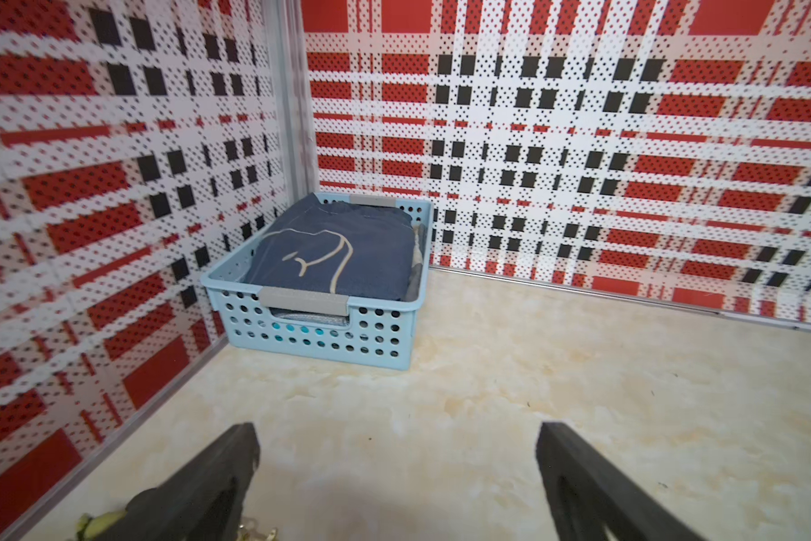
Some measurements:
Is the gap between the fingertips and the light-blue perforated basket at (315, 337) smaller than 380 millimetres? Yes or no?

yes

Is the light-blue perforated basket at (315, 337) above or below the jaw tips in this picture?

above

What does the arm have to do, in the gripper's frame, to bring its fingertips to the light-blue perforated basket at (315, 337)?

79 millimetres to the left, 105 millimetres down, 176 millimetres forward

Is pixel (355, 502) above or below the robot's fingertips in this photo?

below

